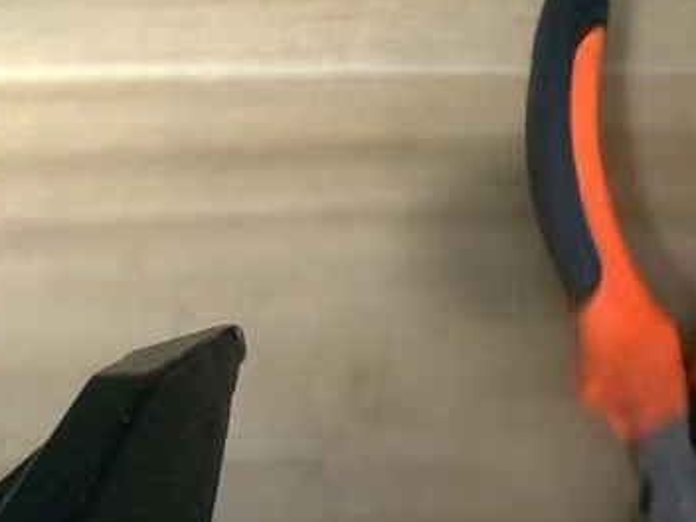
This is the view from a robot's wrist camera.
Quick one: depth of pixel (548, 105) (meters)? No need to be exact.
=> 0.15 meters.
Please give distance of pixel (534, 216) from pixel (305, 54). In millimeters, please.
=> 63 millimeters.
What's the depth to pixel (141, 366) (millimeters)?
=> 85 millimeters.
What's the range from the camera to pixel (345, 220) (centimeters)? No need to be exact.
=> 17 centimeters.
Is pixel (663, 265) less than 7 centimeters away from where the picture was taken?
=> Nope.
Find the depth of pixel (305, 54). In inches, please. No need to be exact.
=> 7 inches.
